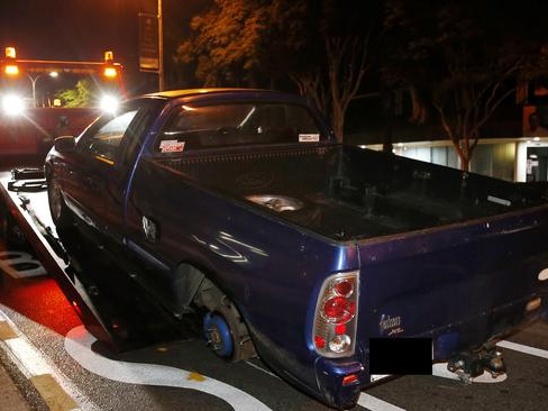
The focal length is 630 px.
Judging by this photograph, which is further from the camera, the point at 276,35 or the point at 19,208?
the point at 276,35

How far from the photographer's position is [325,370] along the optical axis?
3173 mm

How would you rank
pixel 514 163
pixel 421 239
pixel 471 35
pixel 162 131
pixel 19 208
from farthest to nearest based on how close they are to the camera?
1. pixel 514 163
2. pixel 471 35
3. pixel 19 208
4. pixel 162 131
5. pixel 421 239

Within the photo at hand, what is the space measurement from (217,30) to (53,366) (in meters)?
18.2

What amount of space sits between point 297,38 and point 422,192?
634 inches

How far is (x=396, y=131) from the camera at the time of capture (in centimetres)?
3248

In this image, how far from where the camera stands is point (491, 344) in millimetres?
3939

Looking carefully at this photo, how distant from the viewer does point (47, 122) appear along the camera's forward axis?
1022cm

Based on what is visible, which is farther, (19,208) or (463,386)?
(19,208)

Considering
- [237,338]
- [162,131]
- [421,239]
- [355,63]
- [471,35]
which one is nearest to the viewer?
[421,239]

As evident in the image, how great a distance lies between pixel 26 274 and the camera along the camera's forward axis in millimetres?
7960

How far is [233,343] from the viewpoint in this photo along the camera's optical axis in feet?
13.3

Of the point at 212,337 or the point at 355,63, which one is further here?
the point at 355,63

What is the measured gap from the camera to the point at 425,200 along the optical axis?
195 inches

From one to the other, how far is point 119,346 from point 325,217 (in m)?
1.82

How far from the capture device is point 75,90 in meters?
12.7

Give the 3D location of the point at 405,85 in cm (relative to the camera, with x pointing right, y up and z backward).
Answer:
(519, 470, -2470)

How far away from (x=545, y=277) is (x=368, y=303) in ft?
5.03

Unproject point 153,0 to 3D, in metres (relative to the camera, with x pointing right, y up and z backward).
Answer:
(-3.58, 6.07, -18.64)

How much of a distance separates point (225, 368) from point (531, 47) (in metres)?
16.3

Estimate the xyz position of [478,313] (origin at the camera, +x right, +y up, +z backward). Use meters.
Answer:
(1.20, -0.64, -3.68)

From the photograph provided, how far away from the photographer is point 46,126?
10.2m

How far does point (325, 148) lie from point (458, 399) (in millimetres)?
2488
